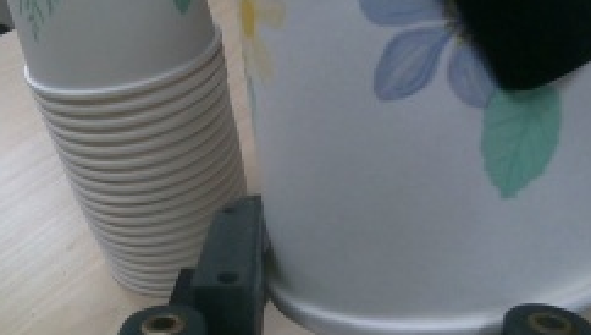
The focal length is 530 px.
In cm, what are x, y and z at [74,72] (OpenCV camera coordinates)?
(-7.1, -3.0, 17.0)

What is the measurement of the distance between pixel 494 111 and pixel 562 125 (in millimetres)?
10

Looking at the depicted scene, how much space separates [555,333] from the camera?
0.228ft

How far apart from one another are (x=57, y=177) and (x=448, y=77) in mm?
292

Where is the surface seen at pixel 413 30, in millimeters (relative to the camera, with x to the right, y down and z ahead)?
(15, -18, 71)

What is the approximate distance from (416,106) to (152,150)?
134 mm

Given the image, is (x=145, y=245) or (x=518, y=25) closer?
(x=518, y=25)

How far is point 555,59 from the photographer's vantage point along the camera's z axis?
2.69 inches

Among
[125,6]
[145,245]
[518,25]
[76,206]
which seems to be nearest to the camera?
[518,25]

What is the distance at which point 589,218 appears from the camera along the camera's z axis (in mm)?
78

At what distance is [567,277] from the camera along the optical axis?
0.079 meters

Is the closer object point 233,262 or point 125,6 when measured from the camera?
point 233,262

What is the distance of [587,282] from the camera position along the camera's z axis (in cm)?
8.0

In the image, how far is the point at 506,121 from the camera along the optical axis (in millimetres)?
73

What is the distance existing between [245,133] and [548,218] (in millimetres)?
266

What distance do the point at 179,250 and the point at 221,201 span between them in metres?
0.027

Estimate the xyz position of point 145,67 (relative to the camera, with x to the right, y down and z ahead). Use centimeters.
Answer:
(-4.9, -3.2, 17.2)

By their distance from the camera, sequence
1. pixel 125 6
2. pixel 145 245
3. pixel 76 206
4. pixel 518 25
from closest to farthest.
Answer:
1. pixel 518 25
2. pixel 125 6
3. pixel 145 245
4. pixel 76 206

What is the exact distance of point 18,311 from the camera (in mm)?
230

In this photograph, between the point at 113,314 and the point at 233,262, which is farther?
the point at 113,314

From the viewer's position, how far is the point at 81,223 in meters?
0.276

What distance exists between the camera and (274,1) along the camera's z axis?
0.256ft

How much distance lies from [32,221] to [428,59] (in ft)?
0.877
